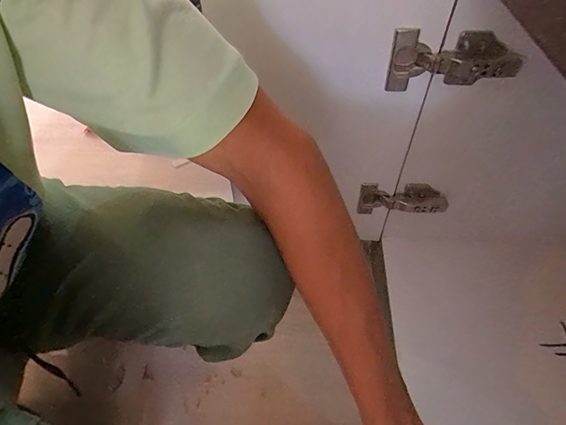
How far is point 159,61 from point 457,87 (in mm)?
332

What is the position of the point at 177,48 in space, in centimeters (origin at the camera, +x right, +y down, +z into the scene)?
(-5.8, -9.0, 19.7)

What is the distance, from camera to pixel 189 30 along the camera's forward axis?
203 millimetres

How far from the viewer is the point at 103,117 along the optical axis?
21.0cm

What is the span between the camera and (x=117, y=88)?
19.1 cm

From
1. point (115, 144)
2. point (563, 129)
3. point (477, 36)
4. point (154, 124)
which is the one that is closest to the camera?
point (154, 124)

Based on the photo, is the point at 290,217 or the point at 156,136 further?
the point at 290,217

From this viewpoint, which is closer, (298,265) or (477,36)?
(298,265)

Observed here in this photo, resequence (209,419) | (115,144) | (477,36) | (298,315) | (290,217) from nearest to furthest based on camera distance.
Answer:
(290,217) → (115,144) → (477,36) → (209,419) → (298,315)

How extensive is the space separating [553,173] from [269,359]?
0.480 metres

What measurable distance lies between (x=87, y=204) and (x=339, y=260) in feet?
0.699

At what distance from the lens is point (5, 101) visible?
20.4cm

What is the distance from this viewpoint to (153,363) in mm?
542

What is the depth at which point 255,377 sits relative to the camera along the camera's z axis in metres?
0.530

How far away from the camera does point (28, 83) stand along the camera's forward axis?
0.213 metres

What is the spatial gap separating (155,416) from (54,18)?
1.645ft

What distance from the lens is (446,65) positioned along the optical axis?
36.5 centimetres

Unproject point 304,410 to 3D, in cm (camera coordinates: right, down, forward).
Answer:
(3.0, 27.7, 50.3)

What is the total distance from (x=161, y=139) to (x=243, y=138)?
0.051 m

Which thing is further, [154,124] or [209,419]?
[209,419]

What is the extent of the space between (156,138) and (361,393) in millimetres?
233

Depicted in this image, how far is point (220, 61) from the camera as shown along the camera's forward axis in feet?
0.724

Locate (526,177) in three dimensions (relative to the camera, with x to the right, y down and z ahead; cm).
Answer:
(34.0, -4.9, 50.0)
